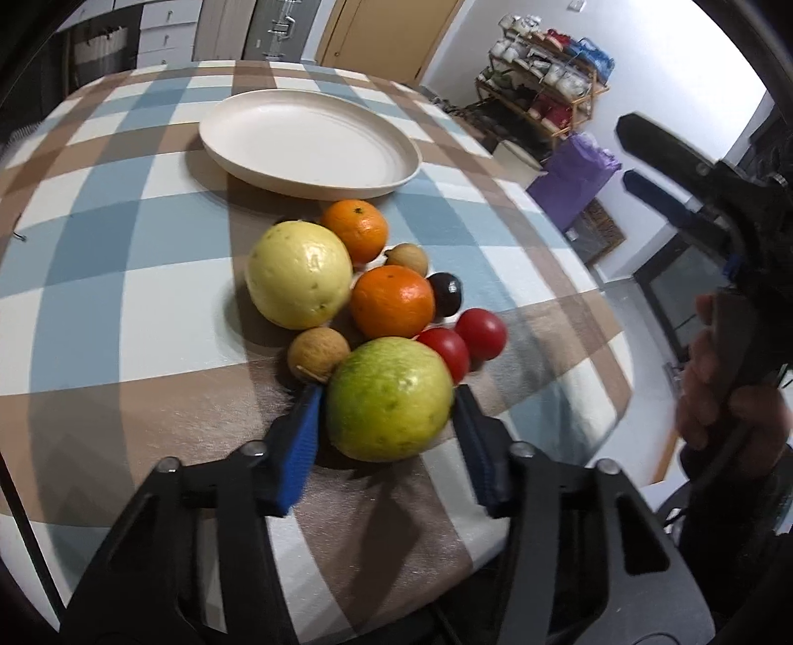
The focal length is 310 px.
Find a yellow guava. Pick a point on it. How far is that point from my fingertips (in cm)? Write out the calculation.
Where the fingertips would meet: at (387, 389), depth ≈ 13.1 cm
Yellow guava: at (299, 275), depth ≈ 11.1 cm
Ahead = object depth − fingertip depth = 11.1 − 13.1 = -2.0 cm
Right of the fingertips ≈ -3.3 cm
Down from the fingertips ≈ -4.8 cm
Distance = √(ahead² + right² + down²) = √((-2.0)² + (-3.3)² + (-4.8)²) = 6.2 cm
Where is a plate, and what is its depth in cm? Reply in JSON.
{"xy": [310, 142], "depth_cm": 24.1}
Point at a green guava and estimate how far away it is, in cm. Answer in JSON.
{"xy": [390, 400], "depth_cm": 9.5}
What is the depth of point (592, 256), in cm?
120.9
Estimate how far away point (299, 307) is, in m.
0.115
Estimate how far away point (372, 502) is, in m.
0.112
